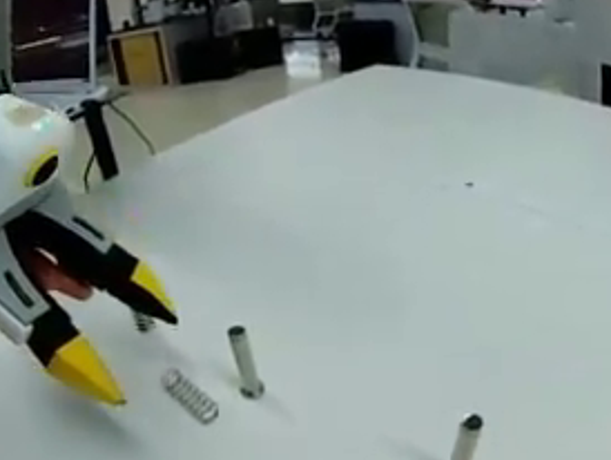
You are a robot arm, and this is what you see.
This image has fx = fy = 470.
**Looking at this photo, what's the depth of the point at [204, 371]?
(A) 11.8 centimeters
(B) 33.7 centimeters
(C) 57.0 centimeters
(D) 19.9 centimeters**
B

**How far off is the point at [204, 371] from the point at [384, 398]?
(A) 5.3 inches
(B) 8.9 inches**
A

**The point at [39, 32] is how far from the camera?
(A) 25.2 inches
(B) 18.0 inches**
A

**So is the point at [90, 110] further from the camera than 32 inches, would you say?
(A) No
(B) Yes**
A

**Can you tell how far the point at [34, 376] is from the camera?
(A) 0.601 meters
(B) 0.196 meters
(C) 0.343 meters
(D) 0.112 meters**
C

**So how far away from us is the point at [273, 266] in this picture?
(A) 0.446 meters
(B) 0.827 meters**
A

